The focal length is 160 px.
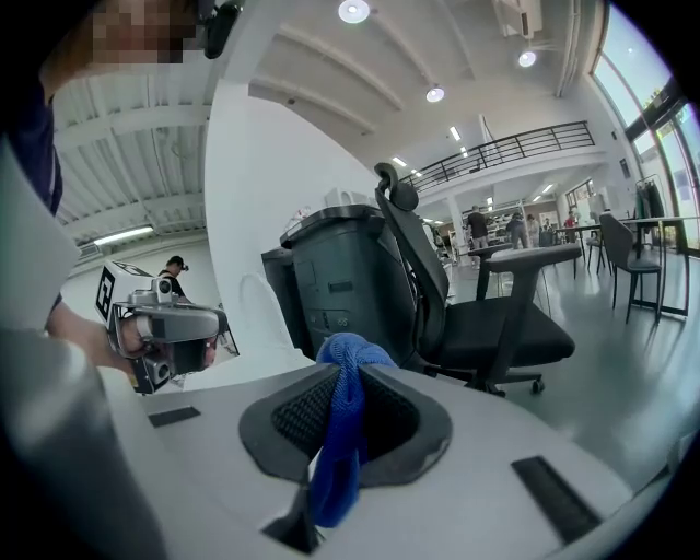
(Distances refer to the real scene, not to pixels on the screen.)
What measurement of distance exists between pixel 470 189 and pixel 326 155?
4.233 m

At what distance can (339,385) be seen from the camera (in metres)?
0.095

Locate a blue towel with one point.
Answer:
[334, 461]

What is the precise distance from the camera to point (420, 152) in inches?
168.84

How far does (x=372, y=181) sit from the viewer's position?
2.986m

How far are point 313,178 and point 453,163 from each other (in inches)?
185.70

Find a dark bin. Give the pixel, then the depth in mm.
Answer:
(340, 279), 685 mm

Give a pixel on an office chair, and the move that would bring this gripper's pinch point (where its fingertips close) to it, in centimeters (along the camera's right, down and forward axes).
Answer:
[481, 318], offset (54.0, 9.7, 45.9)

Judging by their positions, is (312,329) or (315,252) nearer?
(315,252)

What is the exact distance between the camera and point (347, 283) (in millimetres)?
672

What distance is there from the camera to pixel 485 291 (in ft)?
2.485

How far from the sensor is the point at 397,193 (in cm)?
65.2

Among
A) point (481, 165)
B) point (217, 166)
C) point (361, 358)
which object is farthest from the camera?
point (481, 165)

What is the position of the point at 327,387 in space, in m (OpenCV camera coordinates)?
(-0.014, 0.061, 0.086)

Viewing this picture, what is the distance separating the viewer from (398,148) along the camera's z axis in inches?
177.32

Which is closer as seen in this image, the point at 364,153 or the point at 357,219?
the point at 357,219

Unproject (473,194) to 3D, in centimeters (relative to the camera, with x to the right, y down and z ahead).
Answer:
(370.0, -267.9, 400.9)

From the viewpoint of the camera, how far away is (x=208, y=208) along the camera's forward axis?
60.7 centimetres

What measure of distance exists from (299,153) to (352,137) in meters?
3.834

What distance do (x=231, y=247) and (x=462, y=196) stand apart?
5.829 meters
